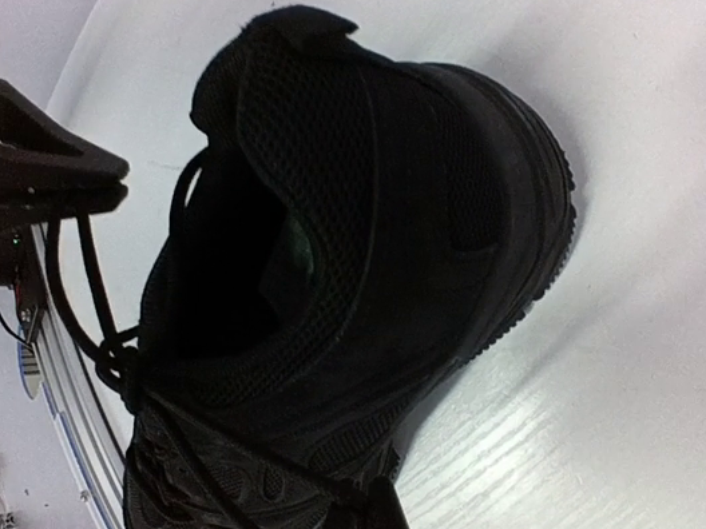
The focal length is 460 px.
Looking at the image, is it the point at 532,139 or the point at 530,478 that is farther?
the point at 530,478

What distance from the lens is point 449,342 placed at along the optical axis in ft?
0.37

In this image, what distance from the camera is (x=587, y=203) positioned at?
148mm

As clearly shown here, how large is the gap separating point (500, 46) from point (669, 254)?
10.5cm

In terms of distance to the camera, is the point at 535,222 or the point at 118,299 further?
the point at 118,299

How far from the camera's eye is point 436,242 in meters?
0.10

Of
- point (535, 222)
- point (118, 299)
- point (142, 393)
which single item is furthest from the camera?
point (118, 299)

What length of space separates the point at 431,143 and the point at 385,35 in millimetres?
136

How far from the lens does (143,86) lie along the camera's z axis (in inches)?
12.83

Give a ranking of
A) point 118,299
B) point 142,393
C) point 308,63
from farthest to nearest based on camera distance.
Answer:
point 118,299, point 142,393, point 308,63

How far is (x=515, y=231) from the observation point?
112 mm

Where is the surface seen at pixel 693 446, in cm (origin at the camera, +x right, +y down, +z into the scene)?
(11.6, 6.3, 11.9)

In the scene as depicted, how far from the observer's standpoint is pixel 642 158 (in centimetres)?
13.7

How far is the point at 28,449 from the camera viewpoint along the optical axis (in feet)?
1.47

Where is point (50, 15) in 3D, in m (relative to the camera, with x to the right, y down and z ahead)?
(-0.373, -0.303, 0.423)

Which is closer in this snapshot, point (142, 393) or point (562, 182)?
point (142, 393)

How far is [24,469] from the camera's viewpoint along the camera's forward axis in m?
0.47

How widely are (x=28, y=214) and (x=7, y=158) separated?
0.02 meters

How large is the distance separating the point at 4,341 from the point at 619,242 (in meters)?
0.69

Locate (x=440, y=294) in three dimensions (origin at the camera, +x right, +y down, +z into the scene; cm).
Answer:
(1.9, 0.7, 10.0)

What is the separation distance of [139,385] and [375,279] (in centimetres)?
6.3

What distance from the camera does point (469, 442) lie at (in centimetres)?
16.7

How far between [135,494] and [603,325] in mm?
198
